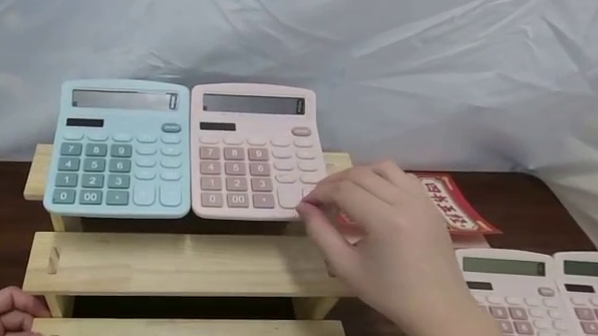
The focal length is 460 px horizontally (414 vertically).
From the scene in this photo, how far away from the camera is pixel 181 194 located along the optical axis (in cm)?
37.3

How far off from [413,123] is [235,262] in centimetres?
30.7

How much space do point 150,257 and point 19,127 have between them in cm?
31.3

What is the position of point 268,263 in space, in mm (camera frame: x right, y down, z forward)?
(-28, 99, 431)

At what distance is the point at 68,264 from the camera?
14.67 inches

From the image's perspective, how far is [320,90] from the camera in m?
0.546

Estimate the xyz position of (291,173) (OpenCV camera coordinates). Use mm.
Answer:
(-7, 6, 415)

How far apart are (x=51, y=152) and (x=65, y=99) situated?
0.059 metres

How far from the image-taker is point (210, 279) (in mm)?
403

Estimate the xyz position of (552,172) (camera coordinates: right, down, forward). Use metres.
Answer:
(0.335, 0.010, 0.743)

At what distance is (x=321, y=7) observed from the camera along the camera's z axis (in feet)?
1.490

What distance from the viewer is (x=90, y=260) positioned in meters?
0.380

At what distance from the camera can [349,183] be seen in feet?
1.156

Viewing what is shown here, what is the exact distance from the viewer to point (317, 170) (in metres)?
0.425

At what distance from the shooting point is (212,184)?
1.266ft

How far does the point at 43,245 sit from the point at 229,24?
29.2cm
